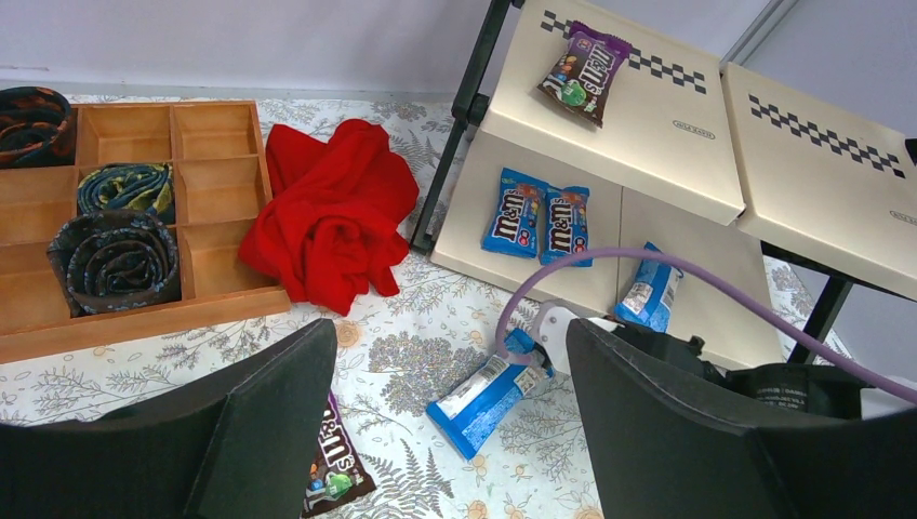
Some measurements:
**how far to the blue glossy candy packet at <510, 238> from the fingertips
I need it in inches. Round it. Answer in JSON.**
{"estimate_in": 16}

